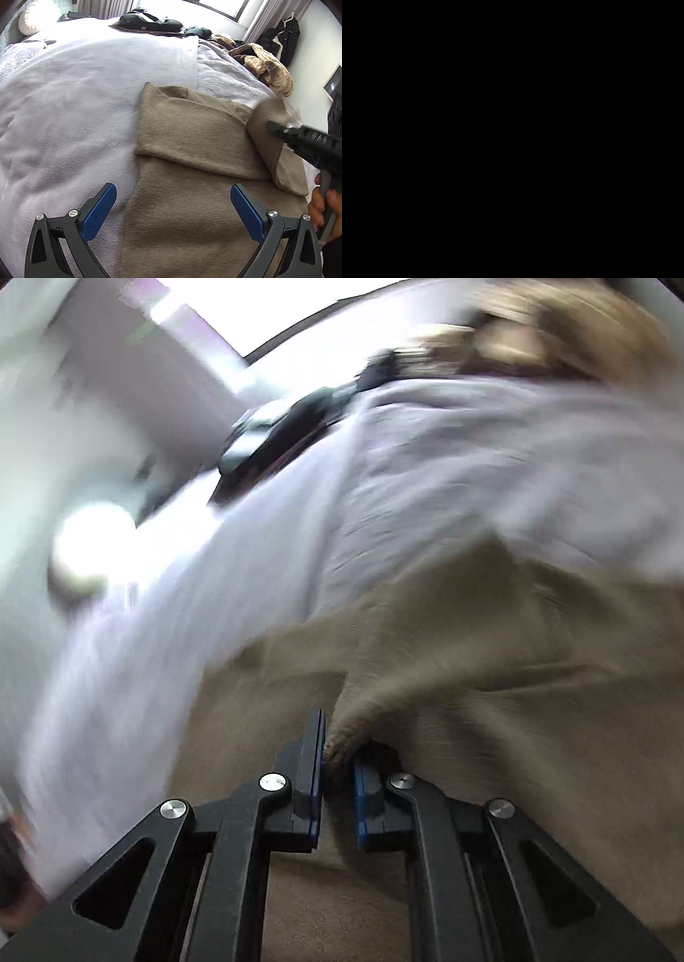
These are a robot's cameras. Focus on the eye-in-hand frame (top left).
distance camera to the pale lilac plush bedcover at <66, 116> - 0.150 metres.
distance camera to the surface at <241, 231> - 0.130 metres.
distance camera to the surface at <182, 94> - 0.262 metres.
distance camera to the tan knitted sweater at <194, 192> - 0.147 metres.
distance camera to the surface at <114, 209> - 0.115 metres.
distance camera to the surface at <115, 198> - 0.104 metres.
